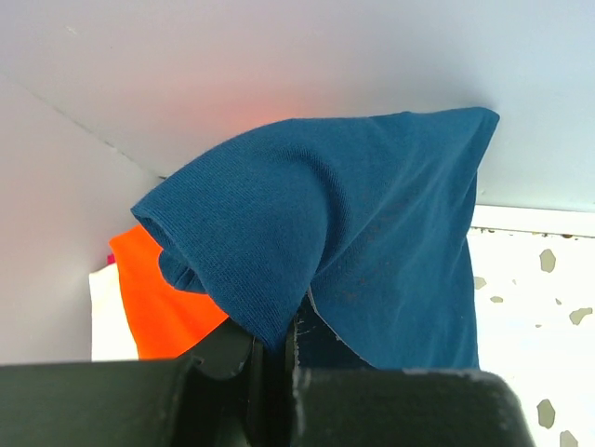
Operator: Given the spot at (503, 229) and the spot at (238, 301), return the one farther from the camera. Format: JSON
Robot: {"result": "spot at (503, 229)"}
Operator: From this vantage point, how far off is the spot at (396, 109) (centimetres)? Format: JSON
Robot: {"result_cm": 21.7}
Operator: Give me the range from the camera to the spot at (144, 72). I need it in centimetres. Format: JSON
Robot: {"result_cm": 23.2}
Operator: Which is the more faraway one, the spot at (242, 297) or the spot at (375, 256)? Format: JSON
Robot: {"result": "spot at (375, 256)"}
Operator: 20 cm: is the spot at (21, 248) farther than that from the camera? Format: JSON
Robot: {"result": true}
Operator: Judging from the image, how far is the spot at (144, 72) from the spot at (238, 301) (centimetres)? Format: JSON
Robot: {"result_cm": 20.5}
